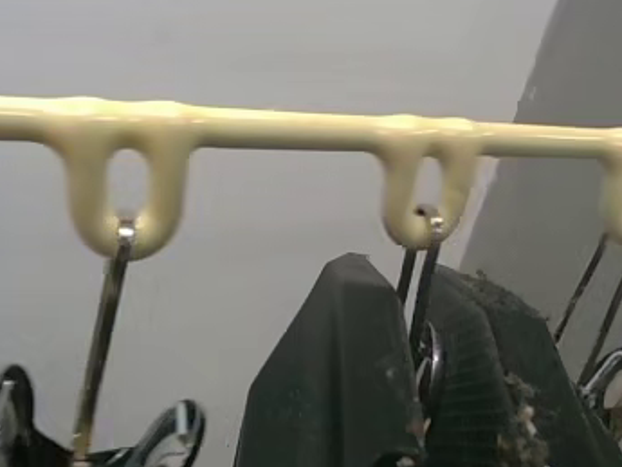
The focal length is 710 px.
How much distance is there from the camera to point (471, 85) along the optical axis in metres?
0.767

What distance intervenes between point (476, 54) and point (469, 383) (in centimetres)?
72.9

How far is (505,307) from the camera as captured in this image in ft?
0.267

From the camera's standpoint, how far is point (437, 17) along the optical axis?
2.344 feet

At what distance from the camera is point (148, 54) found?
62.7cm

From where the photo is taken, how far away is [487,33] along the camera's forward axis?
74.8 centimetres

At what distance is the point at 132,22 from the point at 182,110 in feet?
1.818

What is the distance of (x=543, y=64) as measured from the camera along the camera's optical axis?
777 millimetres

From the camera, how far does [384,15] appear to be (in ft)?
2.273

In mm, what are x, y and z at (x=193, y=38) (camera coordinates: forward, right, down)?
(636, -103, -173)

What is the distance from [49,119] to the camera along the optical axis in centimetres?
9.3

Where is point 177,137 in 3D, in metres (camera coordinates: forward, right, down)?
(0.099, -0.018, -0.013)

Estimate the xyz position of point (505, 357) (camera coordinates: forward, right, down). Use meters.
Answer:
(0.073, 0.020, 0.013)

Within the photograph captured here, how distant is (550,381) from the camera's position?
70mm

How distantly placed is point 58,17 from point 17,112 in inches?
21.68
